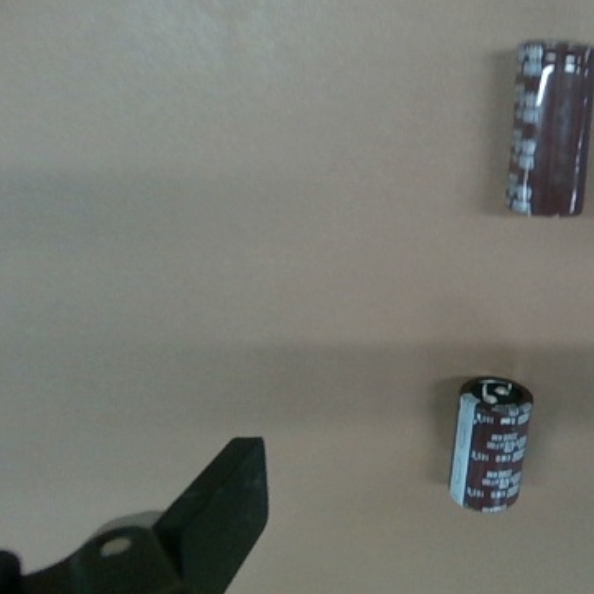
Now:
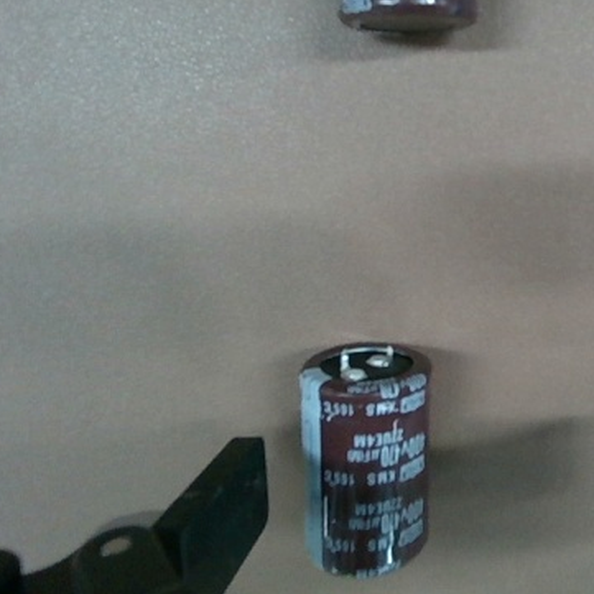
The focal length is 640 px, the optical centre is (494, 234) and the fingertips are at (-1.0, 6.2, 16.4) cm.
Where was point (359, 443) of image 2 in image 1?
[494, 438]
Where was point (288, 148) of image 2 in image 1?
[452, 258]
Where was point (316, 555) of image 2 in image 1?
[460, 497]
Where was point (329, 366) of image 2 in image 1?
[476, 391]
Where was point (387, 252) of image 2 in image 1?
[509, 325]
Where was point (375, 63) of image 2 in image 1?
[515, 219]
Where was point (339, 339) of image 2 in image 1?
[478, 372]
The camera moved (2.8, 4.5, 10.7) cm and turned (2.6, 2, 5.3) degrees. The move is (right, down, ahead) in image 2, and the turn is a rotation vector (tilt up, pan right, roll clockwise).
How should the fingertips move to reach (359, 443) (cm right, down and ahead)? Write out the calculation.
Same point in image 1: (494, 438)
Lens distortion: small
With the camera's turn undone = (494, 438) rotated by (-2.6, -2, -5.3) degrees = (492, 471)
Parallax in x = 492 - 359 = 133 px
Pixels from centre = 492 - 494 = -2 px
Depth = (focal length * move right - pixels from centre * move ahead) / parallax = (640 * 2.8 - (-2) * 10.7) / 133 = (1792 - (-21.4)) / 133 = 1813.4 / 133 = 13.6 cm
Right of the camera = (x - centre x) * depth / focal length = (359 - 494) * 13.6 / 640 = -2.9 cm
Down from the camera = (y - centre y) * depth / focal length = (443 - 234) * 13.6 / 640 = 4.4 cm
From the fingertips = (right, down, depth) - fingertips = (-2.9, 4.4, 13.6) - (-1.0, 6.2, 16.4) = (-1.9, -1.8, -2.8) cm
Between the fingers? no
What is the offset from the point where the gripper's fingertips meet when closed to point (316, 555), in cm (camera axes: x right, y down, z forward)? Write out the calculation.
Same point in image 1: (460, 497)
Lens distortion: small
With the camera's turn undone = (460, 497) rotated by (-2.6, -2, -5.3) degrees = (463, 535)
Parallax in x = 463 - 316 = 147 px
Pixels from centre = 463 - 494 = -31 px
Depth = (focal length * move right - pixels from centre * move ahead) / parallax = (640 * 2.8 - (-31) * 10.7) / 147 = (1792 - (-331.7)) / 147 = 2123.7 / 147 = 14.4 cm
Right of the camera = (x - centre x) * depth / focal length = (316 - 494) * 14.4 / 640 = -4.0 cm
Down from the camera = (y - centre y) * depth / focal length = (555 - 234) * 14.4 / 640 = 7.2 cm
From the fingertips = (right, down, depth) - fingertips = (-4.0, 7.2, 14.4) - (-1.0, 6.2, 16.4) = (-3.0, 1.0, -2.0) cm
Between the fingers? maybe
